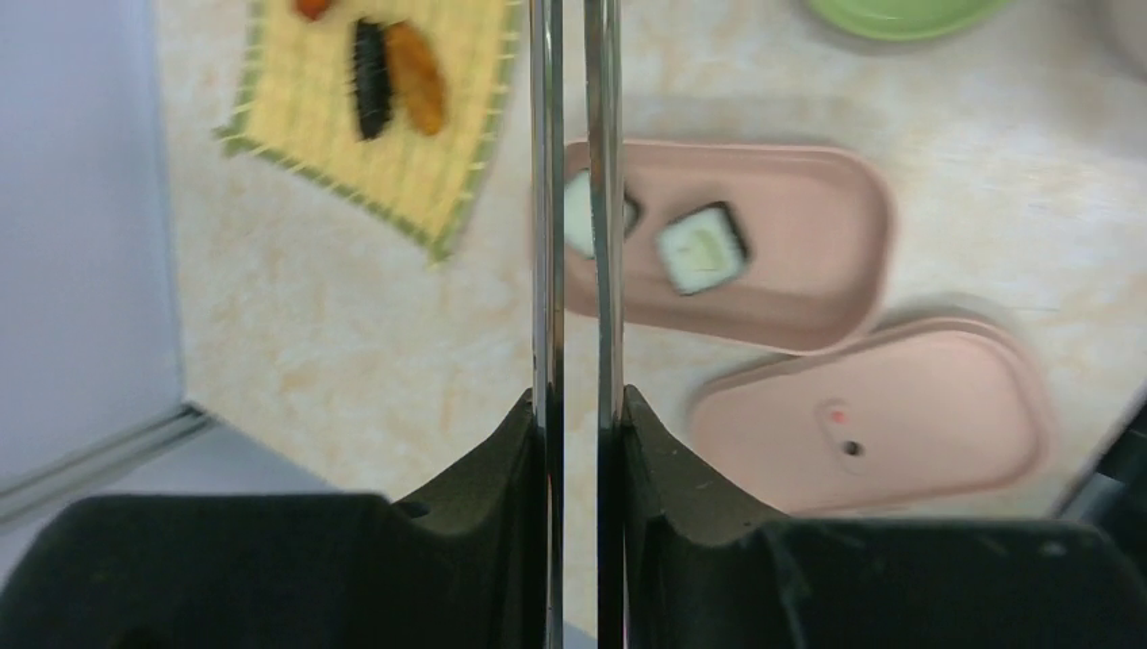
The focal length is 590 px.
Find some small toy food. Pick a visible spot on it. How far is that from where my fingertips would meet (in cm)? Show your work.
Where the fingertips would meet: pixel (583, 400), depth ≈ 14.9 cm
Small toy food: pixel (415, 77), depth ≈ 35.7 cm
Ahead = object depth - fingertip depth = 35.7 - 14.9 = 20.8 cm
Right of the fingertips ≈ -10.3 cm
Down from the fingertips ≈ -17.1 cm
Straight-line distance = √(ahead² + right² + down²) = √(20.8² + (-10.3)² + (-17.1)²) = 28.8 cm
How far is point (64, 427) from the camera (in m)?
0.545
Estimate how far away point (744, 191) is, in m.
0.319
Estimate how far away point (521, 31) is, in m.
0.337
